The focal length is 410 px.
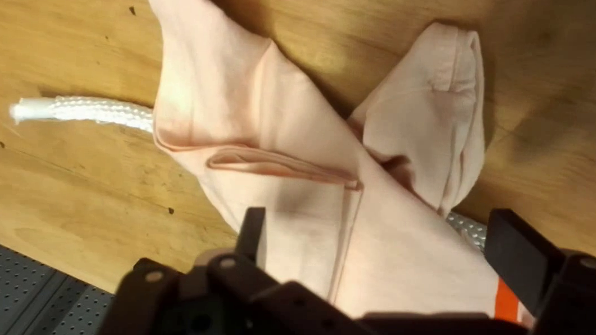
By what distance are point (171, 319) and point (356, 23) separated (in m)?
0.143

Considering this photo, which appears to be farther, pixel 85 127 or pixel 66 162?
pixel 66 162

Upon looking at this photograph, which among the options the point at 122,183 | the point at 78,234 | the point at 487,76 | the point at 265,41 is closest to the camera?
the point at 487,76

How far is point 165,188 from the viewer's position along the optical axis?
29.4 centimetres

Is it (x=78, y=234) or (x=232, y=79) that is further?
(x=78, y=234)

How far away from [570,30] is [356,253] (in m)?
0.128

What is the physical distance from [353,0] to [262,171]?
0.088 meters

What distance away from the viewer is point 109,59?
246mm

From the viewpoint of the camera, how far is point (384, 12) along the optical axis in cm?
17.8

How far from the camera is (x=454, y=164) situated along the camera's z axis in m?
0.174

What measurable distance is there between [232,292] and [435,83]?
11.5 cm

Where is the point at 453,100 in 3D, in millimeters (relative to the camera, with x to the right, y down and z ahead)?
(62, -27, 165)

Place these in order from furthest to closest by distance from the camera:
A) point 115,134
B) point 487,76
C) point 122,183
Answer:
point 122,183
point 115,134
point 487,76

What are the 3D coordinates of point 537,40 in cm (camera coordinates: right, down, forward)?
(9.6, -5.1, 16.4)

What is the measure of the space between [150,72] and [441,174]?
172 millimetres

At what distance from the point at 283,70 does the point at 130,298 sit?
131 mm

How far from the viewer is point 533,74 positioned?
172 millimetres

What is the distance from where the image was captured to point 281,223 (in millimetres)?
199

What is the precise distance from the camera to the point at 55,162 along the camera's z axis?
32.3 centimetres

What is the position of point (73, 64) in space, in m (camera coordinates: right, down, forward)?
(-0.140, -0.065, 0.258)

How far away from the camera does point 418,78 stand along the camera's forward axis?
16.6 cm

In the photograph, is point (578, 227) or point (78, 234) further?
point (78, 234)

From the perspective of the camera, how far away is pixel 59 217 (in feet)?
1.198
